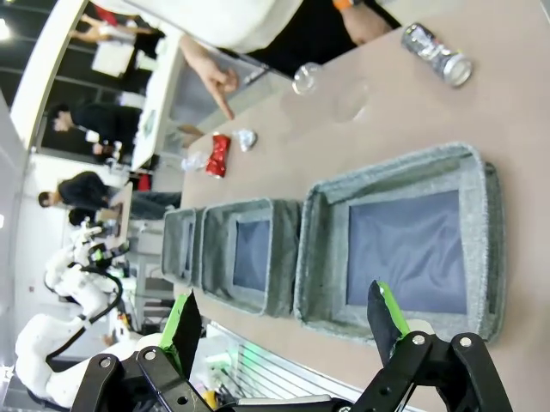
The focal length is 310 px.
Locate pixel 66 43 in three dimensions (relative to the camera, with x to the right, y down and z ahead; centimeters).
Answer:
(-372.3, -307.2, 421.3)

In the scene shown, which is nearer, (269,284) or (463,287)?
(463,287)

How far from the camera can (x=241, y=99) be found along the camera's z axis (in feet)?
9.76

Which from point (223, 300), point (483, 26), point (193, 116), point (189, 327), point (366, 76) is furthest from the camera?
point (193, 116)

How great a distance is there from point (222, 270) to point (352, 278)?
405 millimetres

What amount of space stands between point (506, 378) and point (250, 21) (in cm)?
75.7

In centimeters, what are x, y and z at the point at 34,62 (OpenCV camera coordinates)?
(-422.8, -268.5, 395.8)

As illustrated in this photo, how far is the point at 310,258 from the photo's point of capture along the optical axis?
477mm

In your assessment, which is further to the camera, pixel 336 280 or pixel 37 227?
pixel 37 227

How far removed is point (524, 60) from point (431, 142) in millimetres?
186

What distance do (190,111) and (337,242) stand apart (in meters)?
4.13

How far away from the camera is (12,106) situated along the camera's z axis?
386.2 cm

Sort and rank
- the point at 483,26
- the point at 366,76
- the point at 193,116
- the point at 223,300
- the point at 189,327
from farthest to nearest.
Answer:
1. the point at 193,116
2. the point at 223,300
3. the point at 366,76
4. the point at 483,26
5. the point at 189,327

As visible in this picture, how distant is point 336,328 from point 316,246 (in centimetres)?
13.5

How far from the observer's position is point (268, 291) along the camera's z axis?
0.53 meters

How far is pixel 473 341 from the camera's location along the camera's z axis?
0.281 feet

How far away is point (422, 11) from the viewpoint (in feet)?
4.12

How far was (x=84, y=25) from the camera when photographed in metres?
4.26

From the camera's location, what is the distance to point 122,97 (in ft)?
16.21

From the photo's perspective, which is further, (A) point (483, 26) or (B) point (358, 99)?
(B) point (358, 99)

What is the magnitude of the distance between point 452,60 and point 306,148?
0.34m

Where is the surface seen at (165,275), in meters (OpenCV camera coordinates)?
(-0.359, 0.212, 1.003)

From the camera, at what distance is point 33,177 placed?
13.534ft
